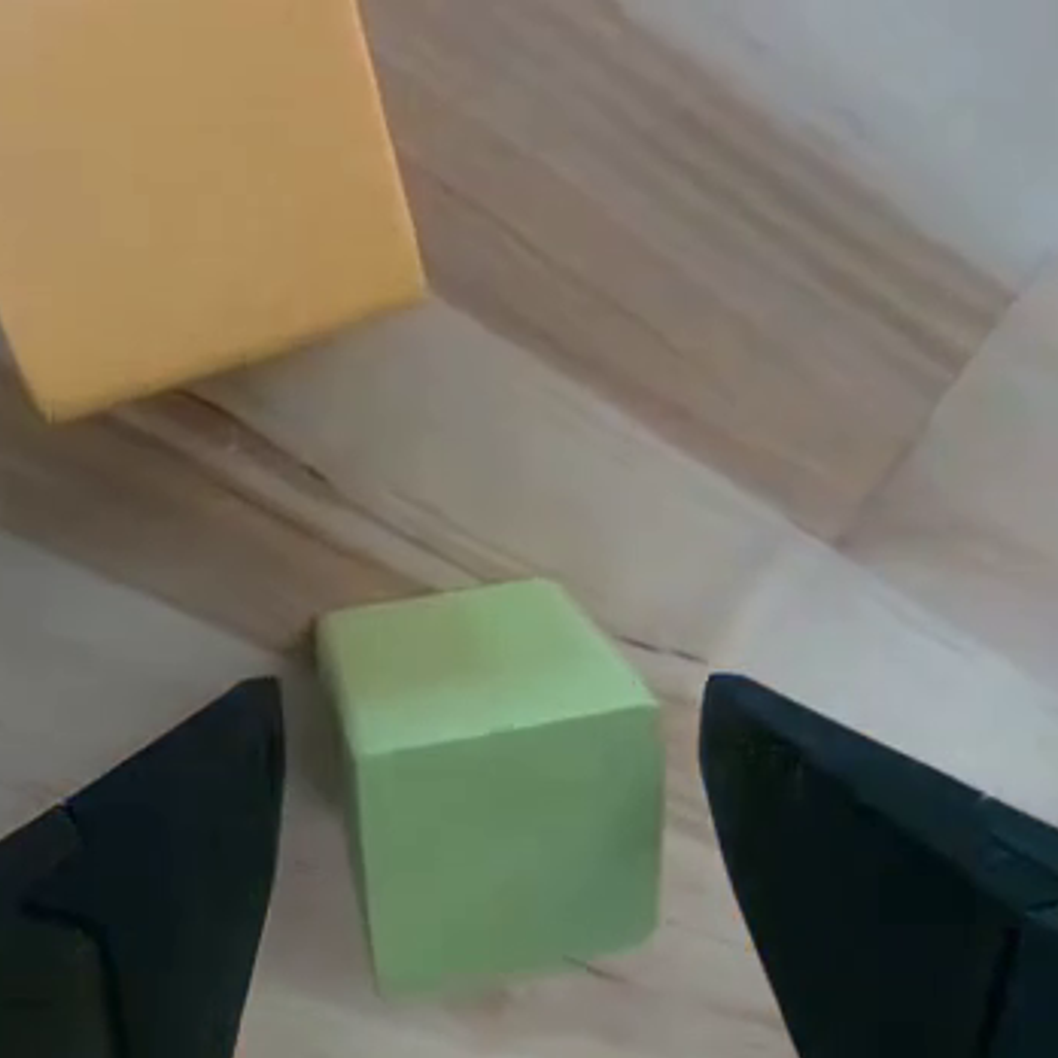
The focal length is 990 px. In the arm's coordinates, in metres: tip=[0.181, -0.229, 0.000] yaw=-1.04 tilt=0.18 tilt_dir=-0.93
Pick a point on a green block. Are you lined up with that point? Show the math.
Green block: at (490, 773)
Spot straight below the gripper: (509, 719)
Offset right in the picture ≈ -0.007 m
Offset up in the picture ≈ 0.004 m
Picture right, in the arm's axes = (cos(yaw), sin(yaw)) = (cos(-1.04), sin(-1.04)) = (0.506, -0.862)
Picture up, in the arm's axes = (-sin(yaw), cos(yaw)) = (0.862, 0.506)
Move = offset right · picture right + offset up · picture up = -0.007 · (0.506, -0.862) + 0.004 · (0.862, 0.506) = (0.000, 0.008) m
New position = tip + move = (0.181, -0.229) + (0.000, 0.008) = (0.181, -0.221) m
Distance to move = √(0.000² + 0.008²) = 0.008 m
Lined up (within 0.02 m)? 0.008 < 0.02, so yes
